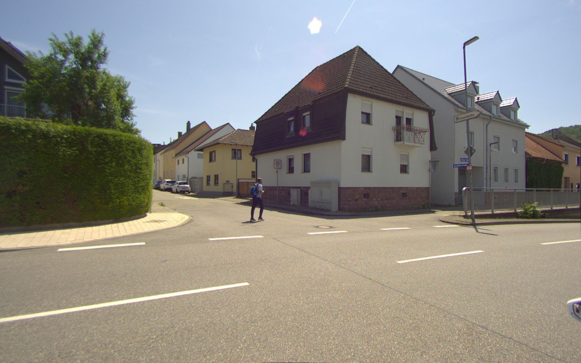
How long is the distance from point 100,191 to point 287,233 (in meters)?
5.95

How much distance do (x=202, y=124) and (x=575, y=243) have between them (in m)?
51.6

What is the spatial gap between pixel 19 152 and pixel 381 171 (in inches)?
681

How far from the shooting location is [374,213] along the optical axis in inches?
671

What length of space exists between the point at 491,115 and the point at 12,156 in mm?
32143

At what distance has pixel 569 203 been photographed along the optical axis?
2329 cm

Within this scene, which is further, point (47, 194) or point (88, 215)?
point (88, 215)

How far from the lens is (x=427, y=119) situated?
72.5ft

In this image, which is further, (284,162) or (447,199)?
(447,199)

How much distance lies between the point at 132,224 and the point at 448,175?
76.1 feet

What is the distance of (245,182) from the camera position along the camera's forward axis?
91.0 ft

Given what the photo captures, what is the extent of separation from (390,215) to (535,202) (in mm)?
10831

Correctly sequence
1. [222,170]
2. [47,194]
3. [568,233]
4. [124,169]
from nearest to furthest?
[47,194] → [124,169] → [568,233] → [222,170]

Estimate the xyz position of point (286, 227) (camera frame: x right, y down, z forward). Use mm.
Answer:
(-219, 1427, 10162)

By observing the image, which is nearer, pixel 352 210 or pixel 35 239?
pixel 35 239

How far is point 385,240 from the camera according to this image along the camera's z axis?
796 cm

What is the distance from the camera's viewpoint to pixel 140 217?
11221 mm

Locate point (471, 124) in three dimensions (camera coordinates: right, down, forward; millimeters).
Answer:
(15509, -4907, 25832)

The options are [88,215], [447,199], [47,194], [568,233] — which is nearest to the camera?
[47,194]

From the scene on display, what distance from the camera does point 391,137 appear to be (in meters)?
19.8

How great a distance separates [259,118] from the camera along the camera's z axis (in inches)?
995

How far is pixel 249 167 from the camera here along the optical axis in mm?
34247

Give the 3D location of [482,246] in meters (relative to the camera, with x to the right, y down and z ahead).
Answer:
(4.70, 1.50, 7.39)
